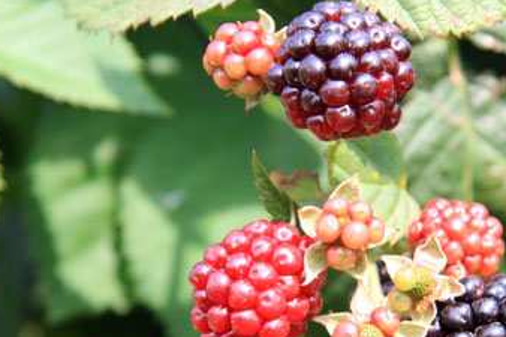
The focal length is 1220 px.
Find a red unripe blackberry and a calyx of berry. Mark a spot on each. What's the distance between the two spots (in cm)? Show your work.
Red unripe blackberry: at (342, 72), depth ~ 15.1 cm
Calyx of berry: at (375, 334), depth ~ 15.2 cm
Gap across the image ~ 3.3 cm
Depth gap = 15.2 - 15.1 = 0.1 cm
Straight-line distance = sqrt(gap across the image**2 + depth gap**2) = sqrt(3.3**2 + 0.1**2) = 3.3 cm
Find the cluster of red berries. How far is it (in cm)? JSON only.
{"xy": [255, 291], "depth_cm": 15.1}
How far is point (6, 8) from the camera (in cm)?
22.0
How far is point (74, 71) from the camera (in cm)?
21.3
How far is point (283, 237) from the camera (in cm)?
15.6
